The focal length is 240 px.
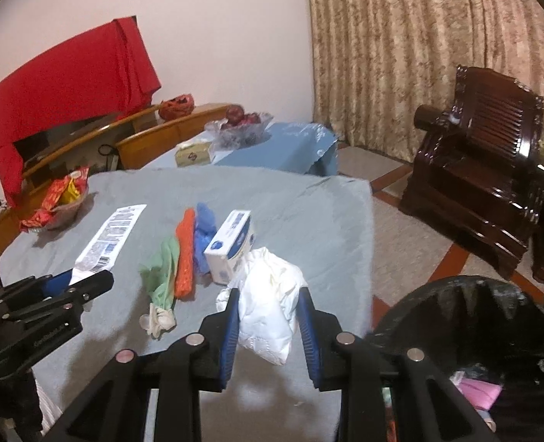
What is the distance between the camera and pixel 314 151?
0.959 meters

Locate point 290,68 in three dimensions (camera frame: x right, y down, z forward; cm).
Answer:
(19.1, -157.1, 206.6)

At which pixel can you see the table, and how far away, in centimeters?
[307,210], 44.2 centimeters

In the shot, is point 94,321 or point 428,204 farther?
point 428,204

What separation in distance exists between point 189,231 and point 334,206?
270 millimetres

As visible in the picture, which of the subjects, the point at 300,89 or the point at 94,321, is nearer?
the point at 94,321

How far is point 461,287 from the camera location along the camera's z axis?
23.2 centimetres

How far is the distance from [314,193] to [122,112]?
4.194 ft

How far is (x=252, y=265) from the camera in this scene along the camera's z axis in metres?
0.113

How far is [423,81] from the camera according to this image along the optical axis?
140.2 cm

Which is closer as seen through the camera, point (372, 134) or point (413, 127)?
point (413, 127)

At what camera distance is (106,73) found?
0.951 m

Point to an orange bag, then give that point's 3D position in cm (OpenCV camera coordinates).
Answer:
[185,253], at (-11.8, 4.3, 30.8)

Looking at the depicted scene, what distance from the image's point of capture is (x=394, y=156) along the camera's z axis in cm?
197.6

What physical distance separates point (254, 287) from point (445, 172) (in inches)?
48.67

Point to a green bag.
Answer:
[163, 272]

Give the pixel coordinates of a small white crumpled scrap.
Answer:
(159,318)

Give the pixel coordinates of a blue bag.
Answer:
[204, 226]

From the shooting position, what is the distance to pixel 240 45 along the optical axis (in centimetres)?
165.3

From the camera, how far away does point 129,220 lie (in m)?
0.217

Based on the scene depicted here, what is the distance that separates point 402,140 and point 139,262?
2203 millimetres

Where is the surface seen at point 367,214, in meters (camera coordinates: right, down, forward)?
(0.168, -0.014, 0.393)
